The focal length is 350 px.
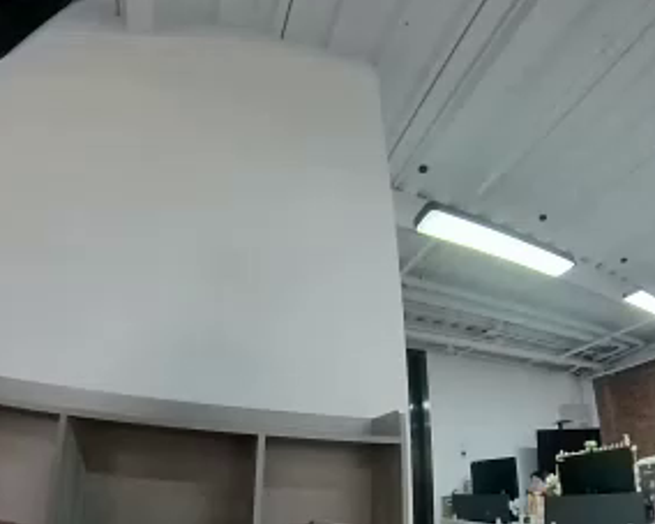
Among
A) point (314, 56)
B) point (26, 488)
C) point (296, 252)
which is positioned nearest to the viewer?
point (26, 488)

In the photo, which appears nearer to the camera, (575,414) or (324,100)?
(324,100)

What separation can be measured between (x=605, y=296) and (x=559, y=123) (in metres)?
2.13

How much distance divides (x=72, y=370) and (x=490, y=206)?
2470mm

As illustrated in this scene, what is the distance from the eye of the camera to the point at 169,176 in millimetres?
880

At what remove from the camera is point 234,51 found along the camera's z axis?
132.7cm

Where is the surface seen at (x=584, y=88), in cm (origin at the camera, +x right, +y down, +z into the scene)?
(130.2, -95.7, 158.0)

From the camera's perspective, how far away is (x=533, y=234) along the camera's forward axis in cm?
248.9

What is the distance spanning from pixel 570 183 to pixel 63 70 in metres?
2.67

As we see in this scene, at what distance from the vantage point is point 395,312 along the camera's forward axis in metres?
0.86

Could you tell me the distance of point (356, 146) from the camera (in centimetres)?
118.7

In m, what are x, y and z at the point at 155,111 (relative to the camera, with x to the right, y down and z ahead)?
(-0.511, -0.479, 1.009)

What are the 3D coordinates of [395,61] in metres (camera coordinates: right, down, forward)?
(0.321, -0.964, 1.628)

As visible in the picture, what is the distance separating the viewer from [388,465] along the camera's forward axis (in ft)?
1.86

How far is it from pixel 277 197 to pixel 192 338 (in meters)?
0.45

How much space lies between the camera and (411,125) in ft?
6.28

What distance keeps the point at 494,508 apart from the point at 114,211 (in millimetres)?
3230

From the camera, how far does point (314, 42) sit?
61.39 inches

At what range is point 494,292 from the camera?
3.13 meters

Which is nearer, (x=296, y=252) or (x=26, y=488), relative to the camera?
(x=26, y=488)

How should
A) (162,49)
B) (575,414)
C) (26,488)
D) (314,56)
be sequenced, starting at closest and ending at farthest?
(26,488)
(162,49)
(314,56)
(575,414)

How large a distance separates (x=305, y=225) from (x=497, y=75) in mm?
1407

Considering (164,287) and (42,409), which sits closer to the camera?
(42,409)
